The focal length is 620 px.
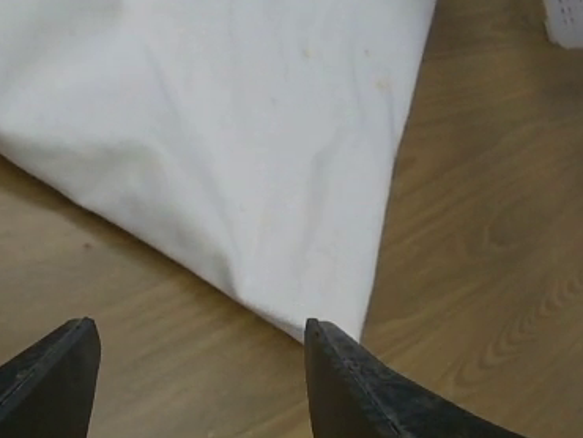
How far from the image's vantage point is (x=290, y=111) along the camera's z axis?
29.5 centimetres

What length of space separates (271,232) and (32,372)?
174mm

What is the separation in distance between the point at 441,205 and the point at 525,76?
7.11 inches

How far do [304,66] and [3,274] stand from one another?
177 mm

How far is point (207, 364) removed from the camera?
25.2 centimetres

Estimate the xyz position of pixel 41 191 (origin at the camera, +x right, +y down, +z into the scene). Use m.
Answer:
(-0.090, -0.010, 0.215)

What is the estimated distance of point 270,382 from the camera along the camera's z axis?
0.898 ft

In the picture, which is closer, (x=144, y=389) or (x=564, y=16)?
(x=144, y=389)

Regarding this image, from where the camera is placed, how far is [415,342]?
1.161ft

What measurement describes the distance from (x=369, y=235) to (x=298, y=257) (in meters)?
0.05

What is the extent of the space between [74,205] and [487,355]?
0.29 metres

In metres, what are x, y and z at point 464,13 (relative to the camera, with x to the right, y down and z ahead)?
(0.121, -0.144, 0.461)

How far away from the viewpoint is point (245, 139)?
27.1 centimetres

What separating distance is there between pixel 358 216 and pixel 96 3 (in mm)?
154

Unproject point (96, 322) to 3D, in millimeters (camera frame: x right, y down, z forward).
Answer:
(-72, 38, 220)

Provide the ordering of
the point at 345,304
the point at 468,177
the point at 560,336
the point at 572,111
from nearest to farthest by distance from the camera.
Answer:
the point at 345,304, the point at 468,177, the point at 560,336, the point at 572,111

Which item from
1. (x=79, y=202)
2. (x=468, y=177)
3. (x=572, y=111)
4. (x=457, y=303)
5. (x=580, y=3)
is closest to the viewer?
(x=79, y=202)

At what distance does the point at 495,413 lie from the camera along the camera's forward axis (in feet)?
1.31

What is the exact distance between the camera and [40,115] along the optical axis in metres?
0.20

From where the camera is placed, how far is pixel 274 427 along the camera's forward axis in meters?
0.27

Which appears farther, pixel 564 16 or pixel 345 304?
pixel 564 16

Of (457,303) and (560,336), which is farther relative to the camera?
(560,336)

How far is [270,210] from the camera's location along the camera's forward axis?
0.27 metres
